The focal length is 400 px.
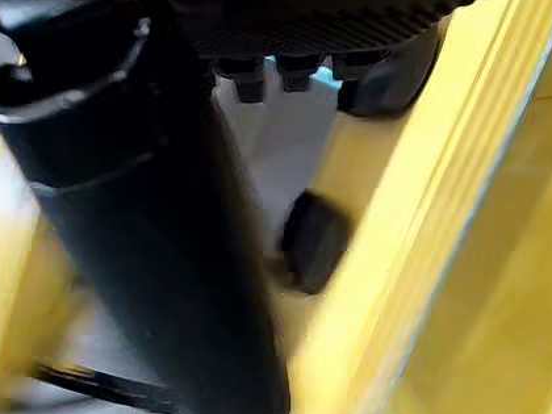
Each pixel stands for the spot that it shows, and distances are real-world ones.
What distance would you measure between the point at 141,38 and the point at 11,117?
0.020 metres

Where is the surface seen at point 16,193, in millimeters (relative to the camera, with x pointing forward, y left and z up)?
(359, 239, 12)

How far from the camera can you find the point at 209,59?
3.05 inches

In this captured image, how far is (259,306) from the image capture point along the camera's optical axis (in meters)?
0.072

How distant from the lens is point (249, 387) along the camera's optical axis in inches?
3.12

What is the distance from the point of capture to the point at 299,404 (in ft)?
1.632

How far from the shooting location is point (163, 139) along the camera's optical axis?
54mm

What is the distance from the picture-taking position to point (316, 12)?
6.2 centimetres

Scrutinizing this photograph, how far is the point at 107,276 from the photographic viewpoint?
0.066 m

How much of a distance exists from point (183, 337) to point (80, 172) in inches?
1.34

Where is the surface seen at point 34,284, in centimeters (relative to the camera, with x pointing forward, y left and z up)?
(40.7, 25.1, -8.0)

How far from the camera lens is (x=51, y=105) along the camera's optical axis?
0.159 ft

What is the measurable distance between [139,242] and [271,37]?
0.130ft

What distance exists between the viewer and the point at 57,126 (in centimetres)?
5.0

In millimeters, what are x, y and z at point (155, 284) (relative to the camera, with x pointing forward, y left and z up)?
(65, 20, -13)

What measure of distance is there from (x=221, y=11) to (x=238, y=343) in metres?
0.055
